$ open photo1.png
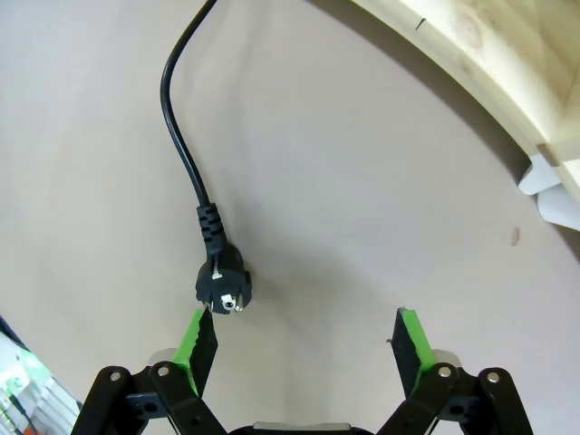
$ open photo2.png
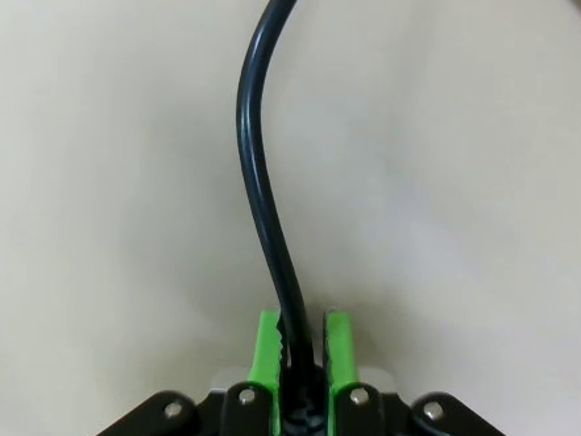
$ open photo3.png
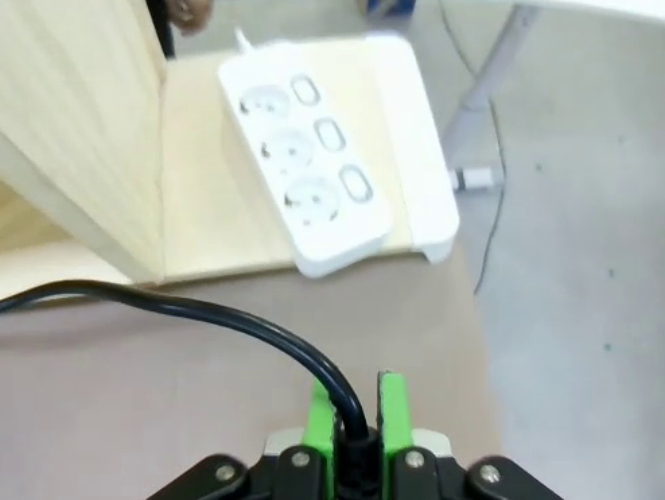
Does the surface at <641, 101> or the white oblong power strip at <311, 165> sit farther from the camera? It would be the surface at <641, 101>.
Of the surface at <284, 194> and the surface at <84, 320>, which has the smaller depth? Pretty sure it's the surface at <284, 194>.
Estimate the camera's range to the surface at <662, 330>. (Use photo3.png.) Estimated at 137.8cm.
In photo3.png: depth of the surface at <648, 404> 130.1cm, roughly.
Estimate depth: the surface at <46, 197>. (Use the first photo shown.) Estimated at 22.3cm.
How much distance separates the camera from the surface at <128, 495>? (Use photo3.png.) Estimated at 33.7cm.
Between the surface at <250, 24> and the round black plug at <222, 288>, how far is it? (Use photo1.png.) Just about 19.9cm.
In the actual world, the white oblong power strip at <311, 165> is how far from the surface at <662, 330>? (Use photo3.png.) Roughly 158.0cm in a straight line.
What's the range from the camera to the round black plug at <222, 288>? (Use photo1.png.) Somewhere near 19.2cm.
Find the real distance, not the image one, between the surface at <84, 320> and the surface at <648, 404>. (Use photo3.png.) My estimate is 161.2cm.
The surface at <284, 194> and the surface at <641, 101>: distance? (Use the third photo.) About 196.7cm.
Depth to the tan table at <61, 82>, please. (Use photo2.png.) It's roughly 15.7cm from the lens.
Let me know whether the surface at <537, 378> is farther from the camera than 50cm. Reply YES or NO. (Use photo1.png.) NO
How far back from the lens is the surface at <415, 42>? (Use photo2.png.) Close to 15.7cm.
